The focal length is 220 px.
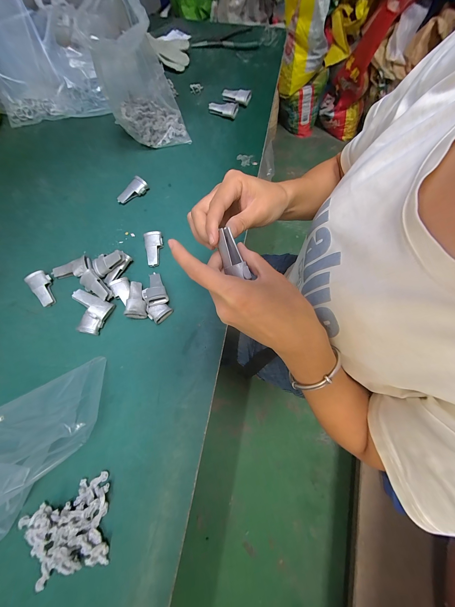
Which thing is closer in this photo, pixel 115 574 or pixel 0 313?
pixel 115 574

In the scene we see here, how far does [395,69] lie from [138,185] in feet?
5.153

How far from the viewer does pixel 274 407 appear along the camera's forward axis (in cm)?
101.8

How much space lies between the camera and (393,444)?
0.201 metres

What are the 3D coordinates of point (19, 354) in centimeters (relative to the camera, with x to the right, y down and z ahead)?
(-34.9, 8.5, 36.1)

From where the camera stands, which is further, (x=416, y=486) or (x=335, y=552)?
(x=335, y=552)

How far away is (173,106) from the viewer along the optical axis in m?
0.467

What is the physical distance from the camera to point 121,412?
0.335 meters

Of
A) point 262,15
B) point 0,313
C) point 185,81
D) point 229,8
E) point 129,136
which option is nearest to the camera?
point 0,313

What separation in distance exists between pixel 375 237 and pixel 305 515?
1.152m

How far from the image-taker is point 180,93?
1.719 ft

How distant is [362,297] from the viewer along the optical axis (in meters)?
0.184

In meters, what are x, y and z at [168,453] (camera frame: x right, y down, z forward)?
(-0.089, 0.224, 0.322)

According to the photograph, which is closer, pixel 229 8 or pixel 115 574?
pixel 115 574

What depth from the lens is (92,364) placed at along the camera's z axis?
0.349 m

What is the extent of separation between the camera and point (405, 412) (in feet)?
0.621

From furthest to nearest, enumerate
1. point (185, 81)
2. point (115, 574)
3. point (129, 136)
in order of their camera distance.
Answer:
point (185, 81) → point (129, 136) → point (115, 574)

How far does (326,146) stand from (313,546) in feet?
6.709

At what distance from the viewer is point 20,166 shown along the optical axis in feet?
1.553

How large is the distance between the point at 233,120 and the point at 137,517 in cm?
76.1

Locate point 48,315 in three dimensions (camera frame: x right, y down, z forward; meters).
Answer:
(-0.315, 0.022, 0.379)

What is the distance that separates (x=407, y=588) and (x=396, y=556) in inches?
2.55

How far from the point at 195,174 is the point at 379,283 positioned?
17.08 inches
